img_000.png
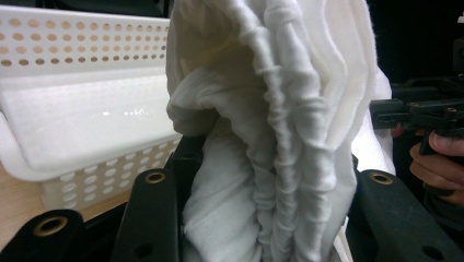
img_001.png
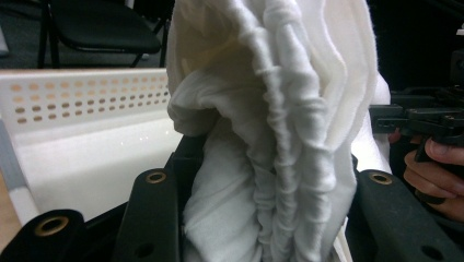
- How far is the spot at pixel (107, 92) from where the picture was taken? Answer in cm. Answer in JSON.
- {"answer_cm": 33.0}
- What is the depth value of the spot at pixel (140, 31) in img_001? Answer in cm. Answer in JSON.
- {"answer_cm": 98.0}
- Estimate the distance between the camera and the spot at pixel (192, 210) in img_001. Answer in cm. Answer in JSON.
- {"answer_cm": 6.9}
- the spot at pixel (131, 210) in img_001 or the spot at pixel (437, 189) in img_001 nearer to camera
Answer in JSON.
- {"answer": "spot at pixel (131, 210) in img_001"}
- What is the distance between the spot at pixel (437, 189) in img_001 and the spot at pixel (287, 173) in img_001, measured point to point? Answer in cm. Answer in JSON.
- {"answer_cm": 23.8}
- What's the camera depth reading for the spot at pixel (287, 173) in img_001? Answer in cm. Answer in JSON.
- {"answer_cm": 6.1}
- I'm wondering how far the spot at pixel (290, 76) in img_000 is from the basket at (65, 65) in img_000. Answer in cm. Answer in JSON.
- {"answer_cm": 34.1}
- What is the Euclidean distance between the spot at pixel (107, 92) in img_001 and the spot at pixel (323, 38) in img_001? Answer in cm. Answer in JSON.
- {"answer_cm": 33.6}
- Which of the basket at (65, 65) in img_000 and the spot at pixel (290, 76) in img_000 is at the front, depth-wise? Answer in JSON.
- {"answer": "spot at pixel (290, 76) in img_000"}
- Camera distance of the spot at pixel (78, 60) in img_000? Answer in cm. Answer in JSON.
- {"answer_cm": 30.8}
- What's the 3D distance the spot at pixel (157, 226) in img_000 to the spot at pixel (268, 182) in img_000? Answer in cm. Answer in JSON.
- {"answer_cm": 3.2}
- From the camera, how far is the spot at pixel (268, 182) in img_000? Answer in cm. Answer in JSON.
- {"answer_cm": 6.9}
